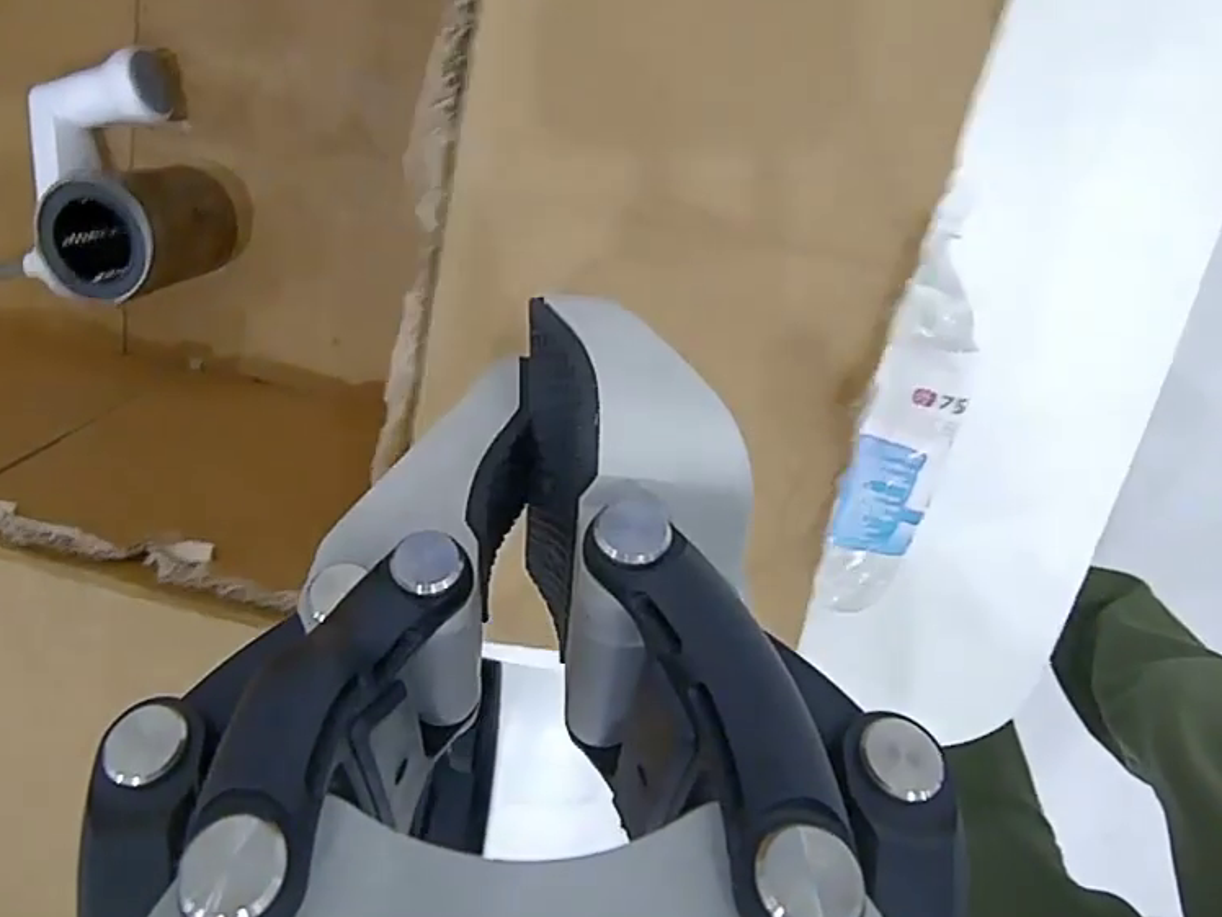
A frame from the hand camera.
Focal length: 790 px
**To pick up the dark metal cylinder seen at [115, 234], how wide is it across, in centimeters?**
4.7 cm

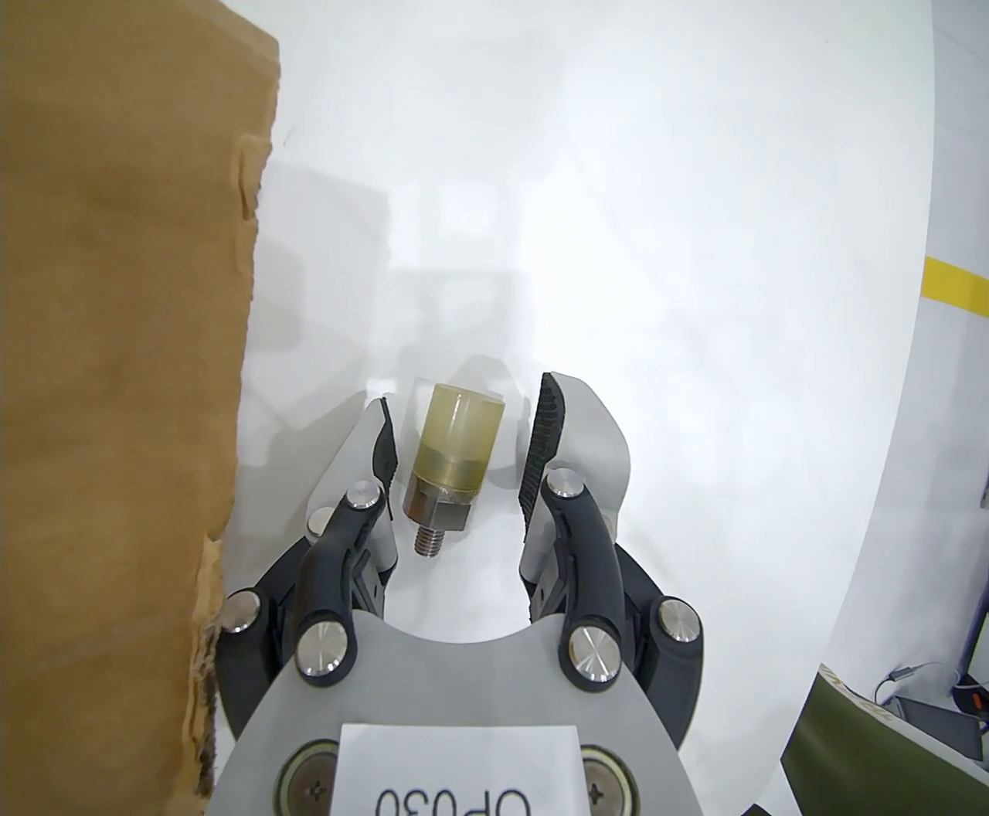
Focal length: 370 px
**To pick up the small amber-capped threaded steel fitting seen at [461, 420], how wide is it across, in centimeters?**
2.3 cm

